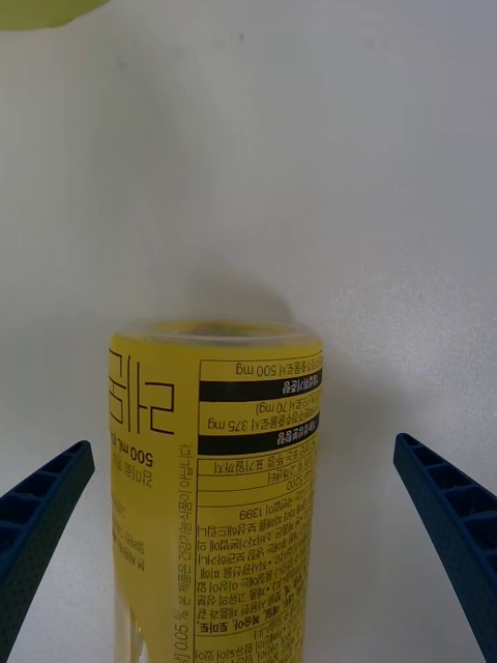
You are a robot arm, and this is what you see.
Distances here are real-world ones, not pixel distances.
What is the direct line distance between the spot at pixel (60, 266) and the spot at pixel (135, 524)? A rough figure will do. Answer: Roughly 10 centimetres.
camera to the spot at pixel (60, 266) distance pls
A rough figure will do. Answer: Roughly 16 centimetres.
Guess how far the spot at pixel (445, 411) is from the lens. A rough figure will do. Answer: Roughly 15 centimetres.
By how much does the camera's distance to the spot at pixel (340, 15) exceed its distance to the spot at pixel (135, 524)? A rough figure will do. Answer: Roughly 3 centimetres.
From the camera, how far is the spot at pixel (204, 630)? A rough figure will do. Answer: Roughly 10 centimetres.
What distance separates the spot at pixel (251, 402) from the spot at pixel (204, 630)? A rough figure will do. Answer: Roughly 6 centimetres.
